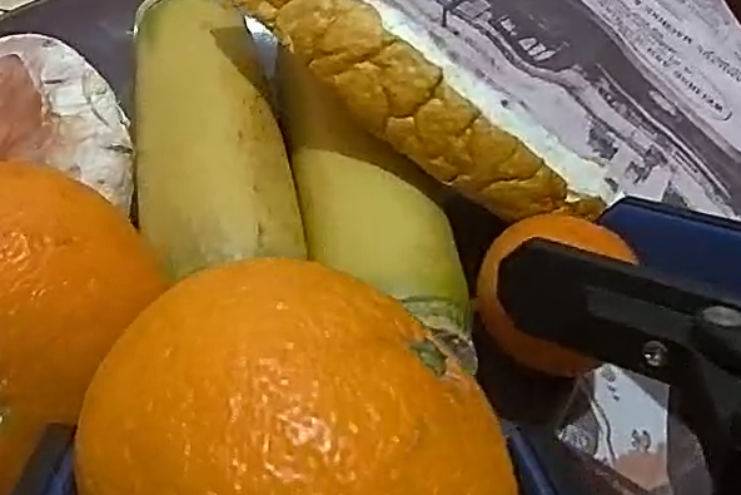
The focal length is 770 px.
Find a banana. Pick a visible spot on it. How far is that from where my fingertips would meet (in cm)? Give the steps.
Where the fingertips would meet: pixel (303, 442), depth ≈ 13.1 cm
Banana: pixel (214, 187), depth ≈ 16.4 cm
Ahead = object depth − fingertip depth = 16.4 − 13.1 = 3.3 cm
Right of the fingertips ≈ -1.9 cm
Down from the fingertips ≈ -4.6 cm
Straight-line distance = √(ahead² + right² + down²) = √(3.3² + (-1.9)² + (-4.6)²) = 6.0 cm
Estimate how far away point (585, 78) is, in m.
0.27
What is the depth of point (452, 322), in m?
0.15
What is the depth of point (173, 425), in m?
0.09
